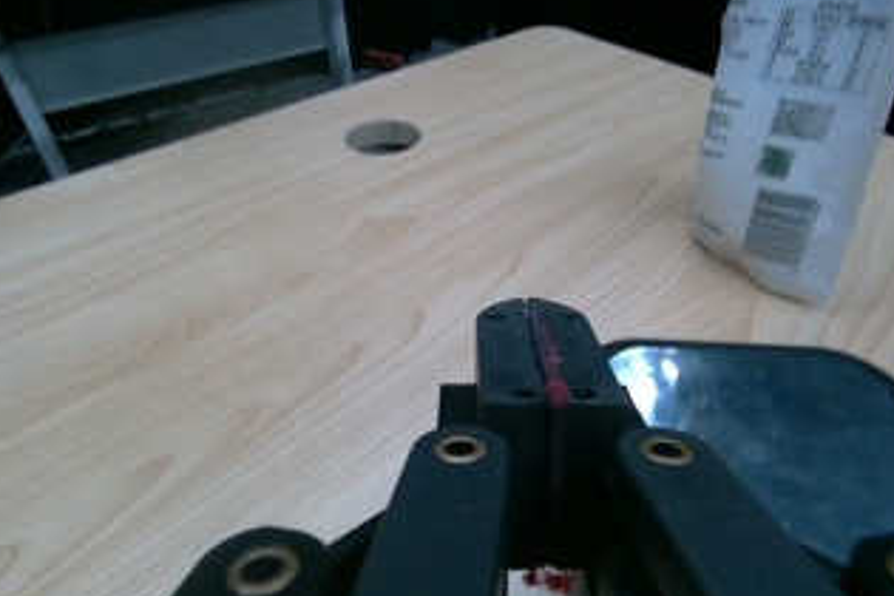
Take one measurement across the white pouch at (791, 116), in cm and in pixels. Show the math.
True span: about 6.8 cm
Opposite edges: (713, 93), (879, 143)
Span in the image = sqrt((879 - 713)^2 + (143 - 93)^2) = 173 px
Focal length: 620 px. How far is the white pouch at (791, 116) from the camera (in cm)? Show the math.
Distance = focal length * true span / span in the image = 620 * 6.8 / 173 = 24.4 cm
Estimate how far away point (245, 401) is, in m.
0.241
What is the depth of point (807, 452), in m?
0.094
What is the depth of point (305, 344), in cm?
26.4
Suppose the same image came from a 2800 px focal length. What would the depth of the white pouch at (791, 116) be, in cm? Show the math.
Distance = focal length * true span / span in the image = 2800 * 6.8 / 173 = 110.1 cm
